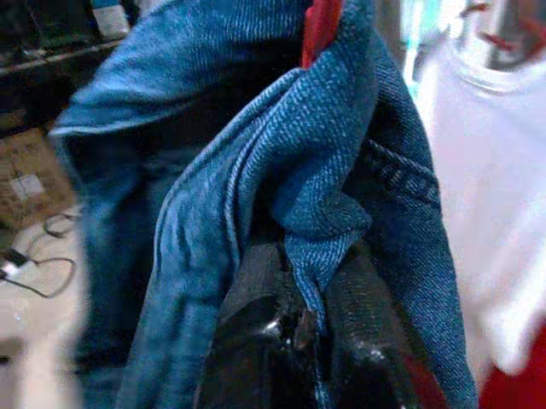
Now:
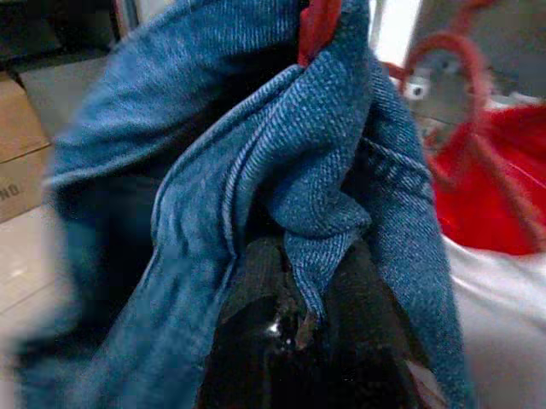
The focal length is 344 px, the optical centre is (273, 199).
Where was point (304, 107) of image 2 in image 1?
moved
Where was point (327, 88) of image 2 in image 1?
moved
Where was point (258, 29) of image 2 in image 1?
moved
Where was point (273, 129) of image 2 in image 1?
moved
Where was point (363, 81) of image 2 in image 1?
on the gripper
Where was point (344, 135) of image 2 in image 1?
on the gripper
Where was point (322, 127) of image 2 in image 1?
moved
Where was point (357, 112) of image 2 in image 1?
on the gripper
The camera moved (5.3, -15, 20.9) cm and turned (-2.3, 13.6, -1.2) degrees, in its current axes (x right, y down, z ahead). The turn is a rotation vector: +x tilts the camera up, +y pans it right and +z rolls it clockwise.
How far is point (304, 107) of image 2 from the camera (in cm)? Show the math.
Match in image 1: it moved, so can't triangulate
Estimated depth ≈ 6.6 cm
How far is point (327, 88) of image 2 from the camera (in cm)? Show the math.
Match in image 1: it moved, so can't triangulate
Estimated depth ≈ 6.5 cm
